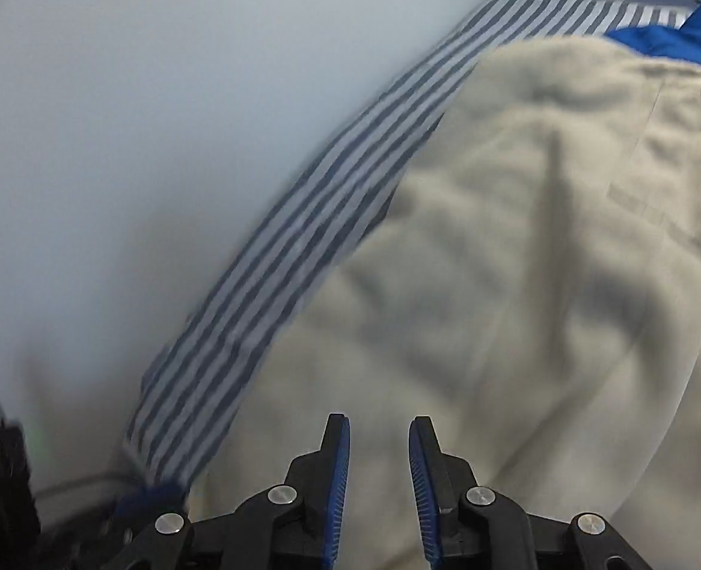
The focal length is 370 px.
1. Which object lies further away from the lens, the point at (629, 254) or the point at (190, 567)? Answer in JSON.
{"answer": "point at (629, 254)"}
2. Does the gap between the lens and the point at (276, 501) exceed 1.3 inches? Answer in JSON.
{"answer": true}
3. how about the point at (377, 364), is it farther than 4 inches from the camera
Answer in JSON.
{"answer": true}
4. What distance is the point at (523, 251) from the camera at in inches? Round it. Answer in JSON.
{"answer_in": 7}
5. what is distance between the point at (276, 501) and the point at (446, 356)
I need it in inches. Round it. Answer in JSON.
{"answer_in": 5}
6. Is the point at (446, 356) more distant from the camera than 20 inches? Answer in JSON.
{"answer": false}
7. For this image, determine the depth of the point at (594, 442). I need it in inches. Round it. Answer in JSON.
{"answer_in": 5}
